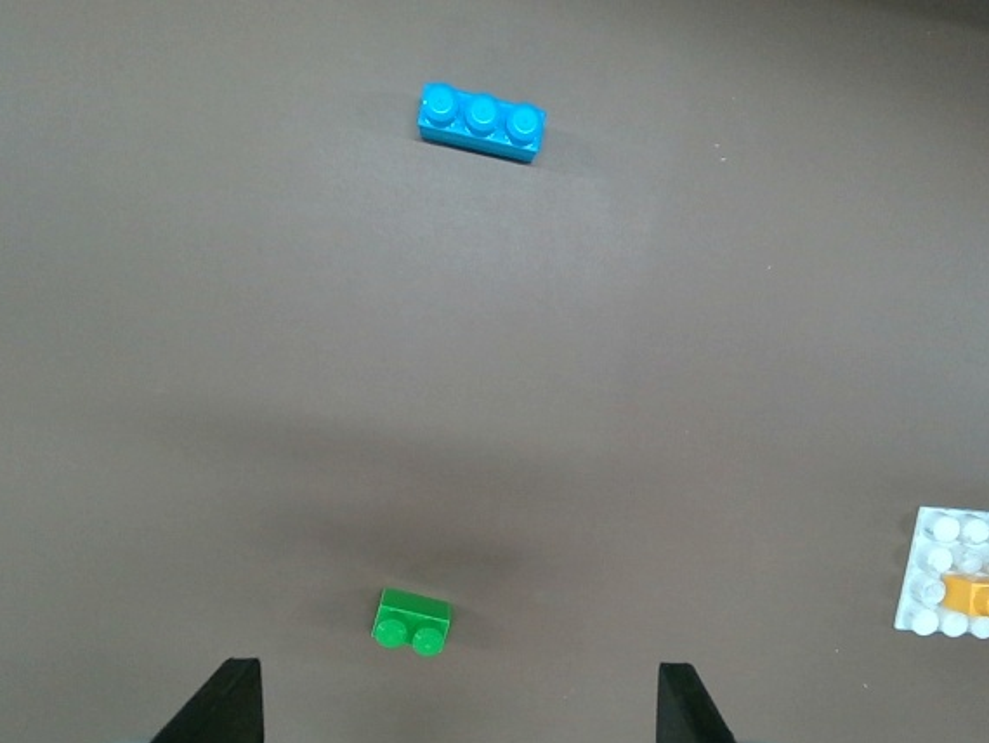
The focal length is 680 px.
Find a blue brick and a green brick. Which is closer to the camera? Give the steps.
Blue brick: pixel (483, 120), depth ≈ 50.0 cm
Green brick: pixel (413, 622), depth ≈ 57.6 cm
Depths: 50.0 < 57.6
Closer: blue brick
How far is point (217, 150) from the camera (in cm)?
53.0
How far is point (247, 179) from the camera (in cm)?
53.6
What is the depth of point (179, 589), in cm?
59.2
